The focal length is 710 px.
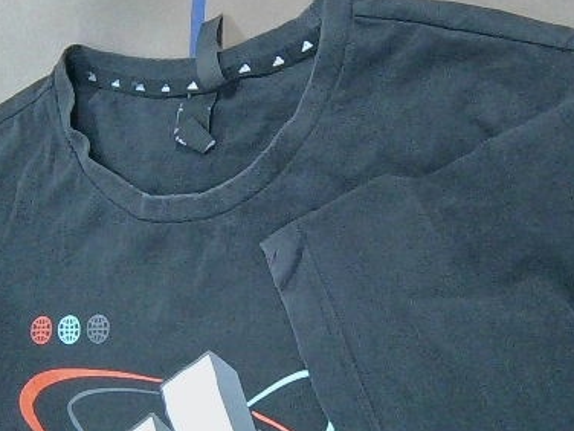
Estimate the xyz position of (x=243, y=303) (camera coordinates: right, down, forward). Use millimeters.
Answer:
(-24, 48, 388)

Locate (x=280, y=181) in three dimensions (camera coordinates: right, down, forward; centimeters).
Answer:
(-0.4, -1.9, 39.0)

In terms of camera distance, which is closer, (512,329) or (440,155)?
(512,329)

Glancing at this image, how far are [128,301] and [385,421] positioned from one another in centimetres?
17.5

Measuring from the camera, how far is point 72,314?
44.2 centimetres

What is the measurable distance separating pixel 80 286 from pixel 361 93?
211 mm

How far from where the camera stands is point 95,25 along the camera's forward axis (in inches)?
18.89

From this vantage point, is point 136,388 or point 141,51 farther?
point 141,51

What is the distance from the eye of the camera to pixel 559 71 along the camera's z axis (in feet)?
1.089

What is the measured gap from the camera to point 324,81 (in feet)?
1.266

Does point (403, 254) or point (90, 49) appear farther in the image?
point (90, 49)

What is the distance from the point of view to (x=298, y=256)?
0.375m

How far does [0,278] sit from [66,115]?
4.66 inches

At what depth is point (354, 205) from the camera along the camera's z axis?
0.356m

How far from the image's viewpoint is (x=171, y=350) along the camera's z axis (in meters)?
0.402

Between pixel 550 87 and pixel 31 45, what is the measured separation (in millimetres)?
352

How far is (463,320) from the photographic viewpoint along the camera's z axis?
1.052 feet

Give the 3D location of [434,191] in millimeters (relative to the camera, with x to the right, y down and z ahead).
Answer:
(73, -12, 349)

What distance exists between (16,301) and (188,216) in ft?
0.471

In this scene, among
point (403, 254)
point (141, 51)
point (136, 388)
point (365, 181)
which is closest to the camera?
point (403, 254)

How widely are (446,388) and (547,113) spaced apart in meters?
0.136

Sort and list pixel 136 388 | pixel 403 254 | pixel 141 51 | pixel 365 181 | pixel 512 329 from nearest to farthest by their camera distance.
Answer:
pixel 512 329 < pixel 403 254 < pixel 365 181 < pixel 136 388 < pixel 141 51

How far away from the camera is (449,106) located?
35.6 centimetres
